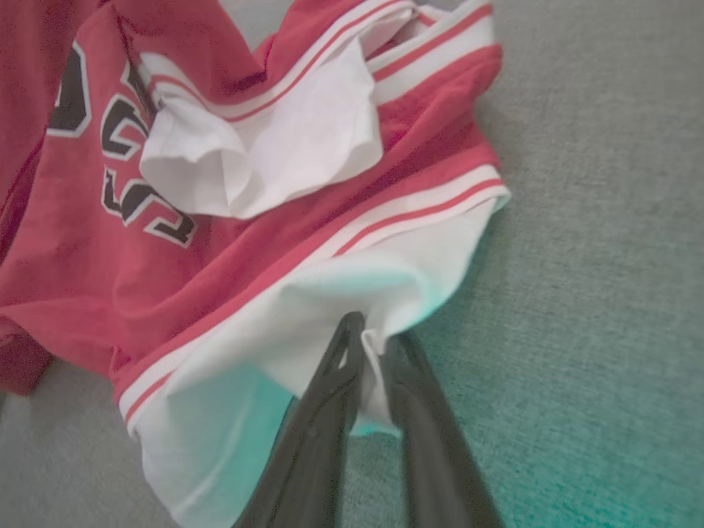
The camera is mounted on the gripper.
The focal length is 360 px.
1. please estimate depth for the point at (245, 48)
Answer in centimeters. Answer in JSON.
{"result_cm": 18.9}
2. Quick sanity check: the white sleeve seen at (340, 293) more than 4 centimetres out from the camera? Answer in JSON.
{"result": true}
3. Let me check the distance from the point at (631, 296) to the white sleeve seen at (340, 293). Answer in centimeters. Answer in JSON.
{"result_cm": 7.8}
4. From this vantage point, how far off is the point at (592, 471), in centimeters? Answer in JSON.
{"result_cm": 7.9}
